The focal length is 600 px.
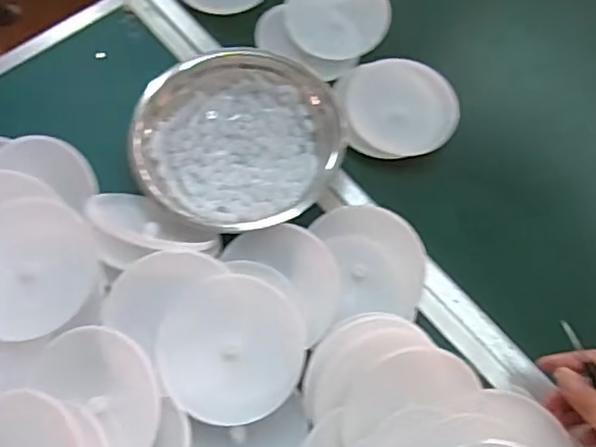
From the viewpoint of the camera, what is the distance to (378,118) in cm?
62.1

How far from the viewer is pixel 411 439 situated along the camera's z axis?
44.9cm

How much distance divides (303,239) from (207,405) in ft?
0.504

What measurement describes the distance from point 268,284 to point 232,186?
11.9 centimetres

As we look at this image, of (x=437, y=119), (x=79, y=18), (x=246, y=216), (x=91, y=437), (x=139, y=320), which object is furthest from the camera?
(x=79, y=18)

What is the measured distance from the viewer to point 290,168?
57.1cm

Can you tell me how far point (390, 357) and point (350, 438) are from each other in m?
0.067

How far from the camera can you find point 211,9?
0.692 meters

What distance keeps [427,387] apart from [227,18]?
18.15 inches

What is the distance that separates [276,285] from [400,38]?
0.888 meters

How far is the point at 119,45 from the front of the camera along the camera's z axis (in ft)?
2.216

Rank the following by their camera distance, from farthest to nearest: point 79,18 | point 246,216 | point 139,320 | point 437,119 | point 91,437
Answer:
point 79,18 → point 437,119 → point 246,216 → point 139,320 → point 91,437

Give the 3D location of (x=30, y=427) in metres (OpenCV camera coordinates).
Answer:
(-0.183, 0.139, 0.413)

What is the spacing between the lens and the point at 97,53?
67.5 cm

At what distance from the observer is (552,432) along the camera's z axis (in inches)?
17.69

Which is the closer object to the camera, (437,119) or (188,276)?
(188,276)

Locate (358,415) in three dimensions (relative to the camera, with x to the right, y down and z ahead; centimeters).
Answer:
(4.5, 14.3, 45.0)

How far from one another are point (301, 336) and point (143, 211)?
178mm

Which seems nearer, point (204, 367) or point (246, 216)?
point (204, 367)

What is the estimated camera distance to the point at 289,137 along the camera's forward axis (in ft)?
1.942

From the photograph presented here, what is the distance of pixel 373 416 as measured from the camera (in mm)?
450

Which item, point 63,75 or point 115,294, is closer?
point 115,294

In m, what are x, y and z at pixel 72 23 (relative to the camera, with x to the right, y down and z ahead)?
(-0.258, -0.229, 0.693)
